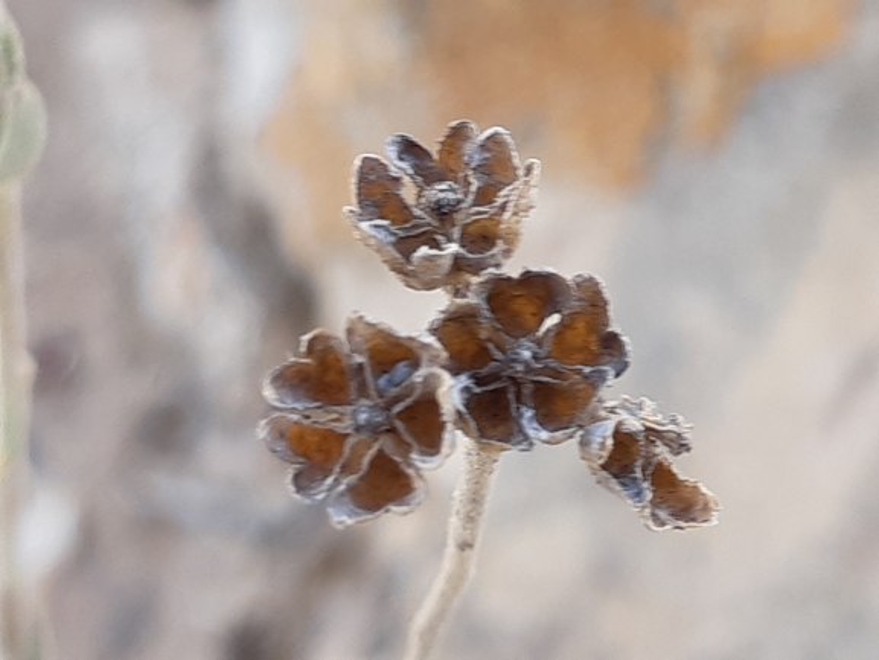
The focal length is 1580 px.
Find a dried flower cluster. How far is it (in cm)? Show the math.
Pixel: (465, 349)
Edges: (346, 212), (684, 528)
Apparent size = √((684 − 346)² + (528 − 212)²) = 463 px
Actual size ≈ 1.9 cm
Distance = focal length × actual size ÷ apparent size = 1580 × 1.9 ÷ 463 = 6.5 cm
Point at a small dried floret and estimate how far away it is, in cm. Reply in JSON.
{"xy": [360, 418], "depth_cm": 6.2}
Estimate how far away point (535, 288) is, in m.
0.063
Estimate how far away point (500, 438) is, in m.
0.060
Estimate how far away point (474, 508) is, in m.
0.064
